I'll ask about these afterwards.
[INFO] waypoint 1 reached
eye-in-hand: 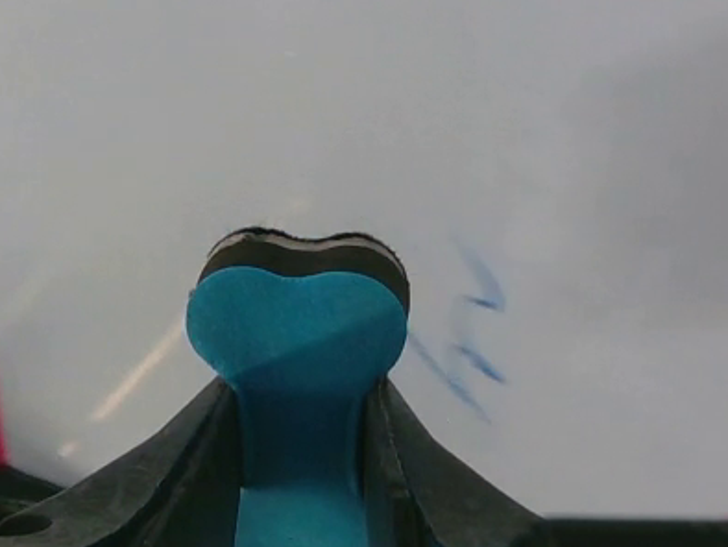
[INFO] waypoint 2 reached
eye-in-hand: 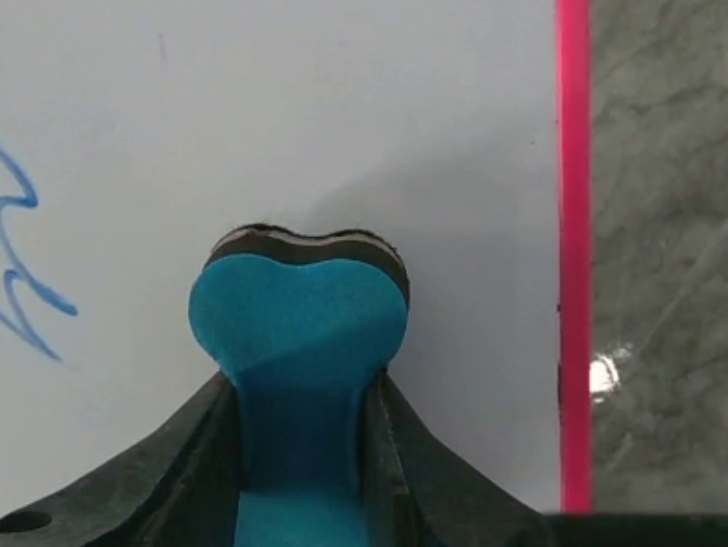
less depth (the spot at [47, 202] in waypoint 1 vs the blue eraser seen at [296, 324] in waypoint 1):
the blue eraser seen at [296, 324] in waypoint 1
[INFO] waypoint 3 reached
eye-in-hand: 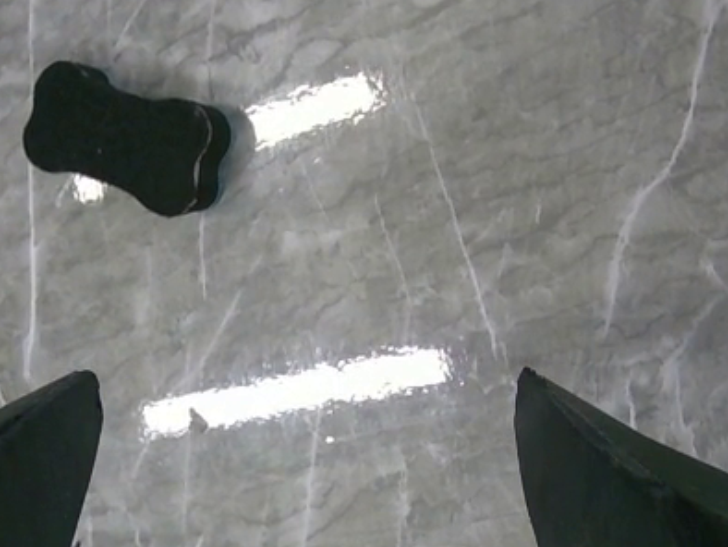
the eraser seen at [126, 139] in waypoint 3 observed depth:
24.3 centimetres
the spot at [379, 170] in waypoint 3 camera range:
24.2 centimetres
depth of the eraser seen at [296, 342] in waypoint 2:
12.5 centimetres
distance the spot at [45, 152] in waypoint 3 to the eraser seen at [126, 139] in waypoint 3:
3.4 centimetres
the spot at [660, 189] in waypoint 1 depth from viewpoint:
22.0 centimetres
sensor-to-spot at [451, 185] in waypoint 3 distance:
23.6 centimetres
